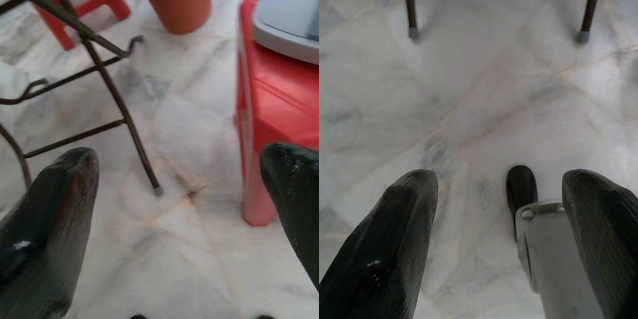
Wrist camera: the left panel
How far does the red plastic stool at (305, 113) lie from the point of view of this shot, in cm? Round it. That's 28 centimetres.
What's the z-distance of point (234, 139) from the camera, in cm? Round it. Around 77 centimetres.
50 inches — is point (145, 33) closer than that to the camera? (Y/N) Y.
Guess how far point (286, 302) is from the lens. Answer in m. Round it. That's 0.60 metres.
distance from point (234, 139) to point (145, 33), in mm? The distance is about 561 millimetres.
